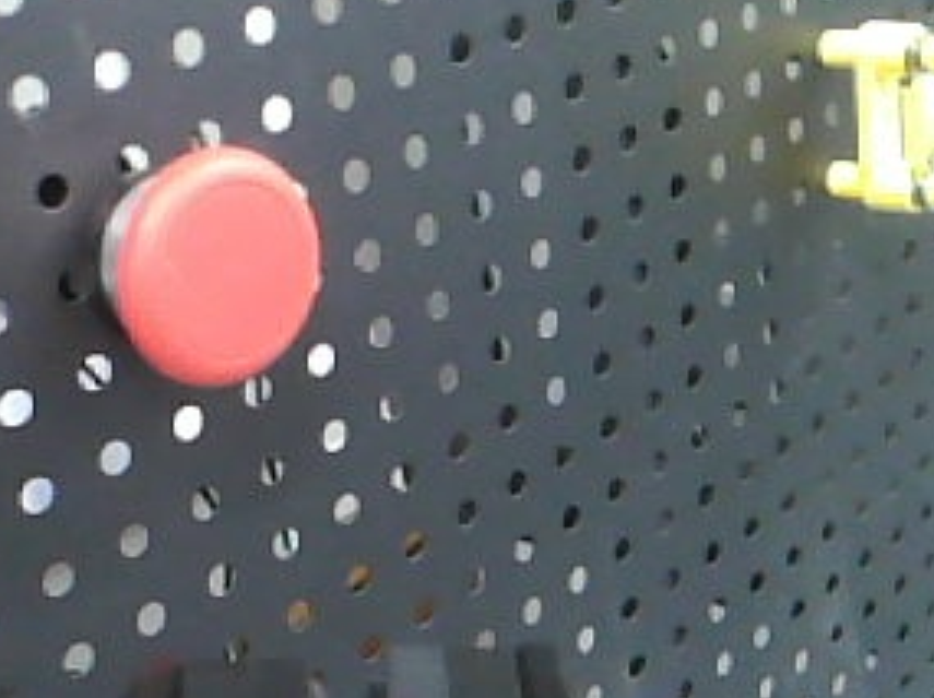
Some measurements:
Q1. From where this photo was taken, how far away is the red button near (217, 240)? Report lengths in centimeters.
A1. 25.1

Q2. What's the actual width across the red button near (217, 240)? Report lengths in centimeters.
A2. 3.5

